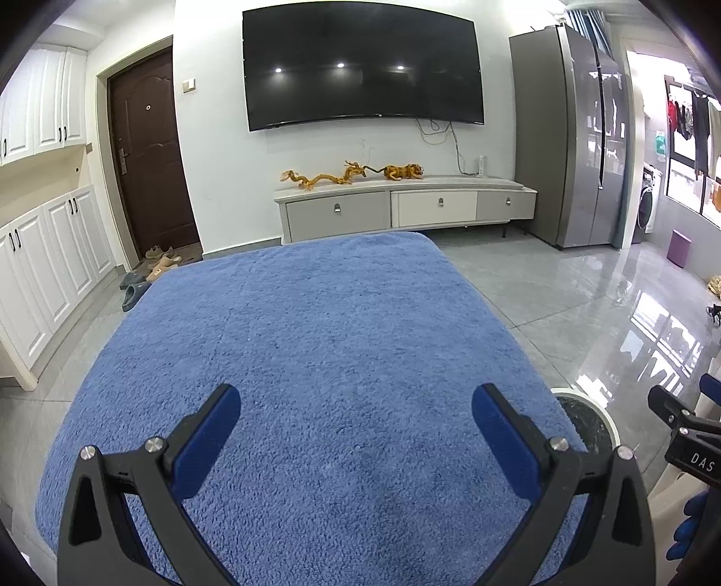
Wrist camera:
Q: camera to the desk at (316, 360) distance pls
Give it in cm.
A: roughly 28 cm
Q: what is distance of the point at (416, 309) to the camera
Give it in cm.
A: roughly 34 cm
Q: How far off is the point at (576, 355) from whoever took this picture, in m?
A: roughly 0.81 m
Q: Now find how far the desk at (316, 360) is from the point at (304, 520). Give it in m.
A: roughly 0.16 m
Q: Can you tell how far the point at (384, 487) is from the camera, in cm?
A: roughly 16 cm
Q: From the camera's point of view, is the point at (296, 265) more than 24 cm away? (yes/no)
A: yes
